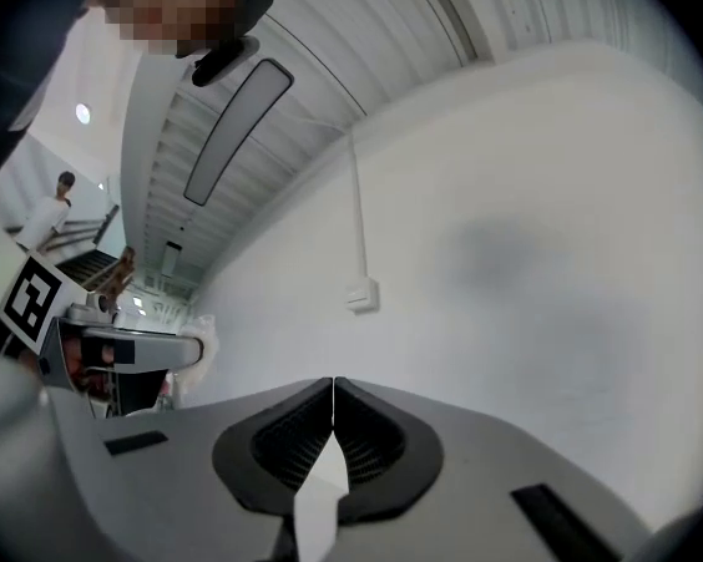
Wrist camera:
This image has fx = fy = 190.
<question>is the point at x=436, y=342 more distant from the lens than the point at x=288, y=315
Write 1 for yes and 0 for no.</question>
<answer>0</answer>
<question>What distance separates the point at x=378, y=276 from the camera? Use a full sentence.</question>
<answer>From the lens, the point at x=378, y=276 is about 0.557 m away.</answer>
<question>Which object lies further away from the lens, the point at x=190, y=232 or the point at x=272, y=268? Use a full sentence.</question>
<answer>Comparing how far the point at x=190, y=232 and the point at x=272, y=268 are from the camera, the farther is the point at x=190, y=232.</answer>
